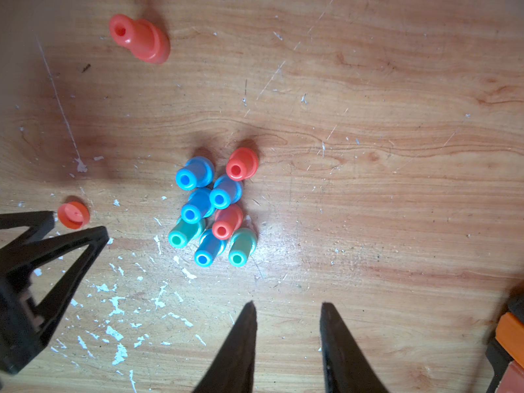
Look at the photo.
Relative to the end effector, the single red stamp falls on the left.
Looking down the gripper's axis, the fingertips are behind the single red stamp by 4.6 inches.
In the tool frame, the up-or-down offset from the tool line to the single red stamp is 4.3 inches up.
